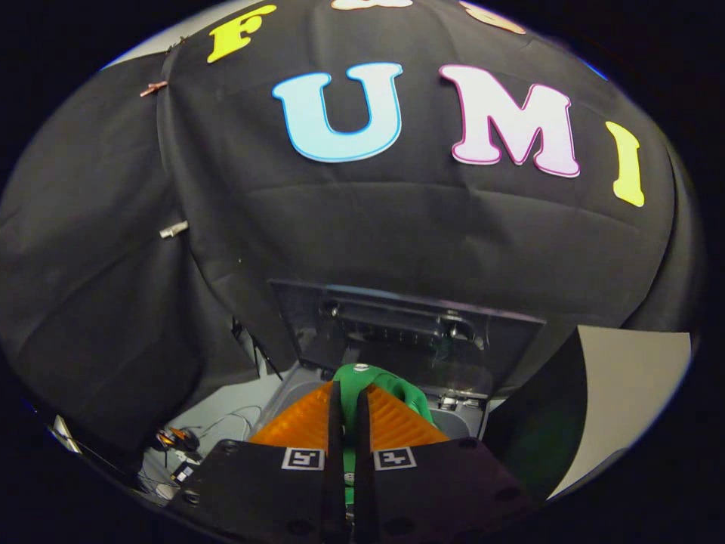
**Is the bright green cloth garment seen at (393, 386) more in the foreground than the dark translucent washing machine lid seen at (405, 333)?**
yep

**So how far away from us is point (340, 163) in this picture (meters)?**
0.548 meters, roughly.

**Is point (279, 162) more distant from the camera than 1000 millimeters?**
nope

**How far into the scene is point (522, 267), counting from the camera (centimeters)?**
Somewhere near 58.4 centimeters.

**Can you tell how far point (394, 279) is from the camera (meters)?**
That's 0.703 meters.

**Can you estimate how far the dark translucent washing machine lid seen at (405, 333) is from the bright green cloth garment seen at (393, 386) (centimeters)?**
Approximately 14.5 centimeters.

